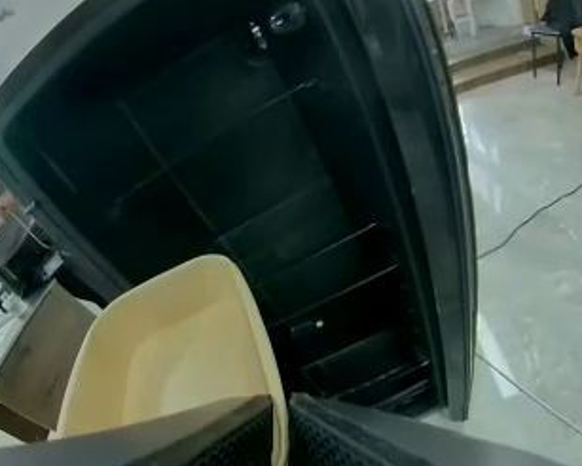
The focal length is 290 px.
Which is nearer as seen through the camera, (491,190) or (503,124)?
(491,190)

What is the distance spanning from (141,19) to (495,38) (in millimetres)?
3623

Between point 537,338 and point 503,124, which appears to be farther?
point 503,124

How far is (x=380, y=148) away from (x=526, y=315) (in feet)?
2.978

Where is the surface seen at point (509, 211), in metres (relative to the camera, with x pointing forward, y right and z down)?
(1.122, 0.975, -0.111)

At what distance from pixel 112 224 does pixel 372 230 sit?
34.6 centimetres

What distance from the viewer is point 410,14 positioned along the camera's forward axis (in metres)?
0.178

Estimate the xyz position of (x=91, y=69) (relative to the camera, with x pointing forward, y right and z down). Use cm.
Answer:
(21.8, -18.3, -15.7)

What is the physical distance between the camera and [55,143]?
249 mm

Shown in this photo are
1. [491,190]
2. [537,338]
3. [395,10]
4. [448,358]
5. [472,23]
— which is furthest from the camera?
[472,23]

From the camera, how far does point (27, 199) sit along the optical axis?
0.777ft

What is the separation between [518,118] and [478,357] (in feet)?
5.701

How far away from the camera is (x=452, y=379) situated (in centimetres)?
49.4

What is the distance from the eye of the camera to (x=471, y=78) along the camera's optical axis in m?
2.318

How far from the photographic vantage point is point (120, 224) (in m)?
0.332

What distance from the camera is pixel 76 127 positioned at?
0.839 ft

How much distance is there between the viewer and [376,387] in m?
0.684

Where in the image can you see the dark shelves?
(239, 220)
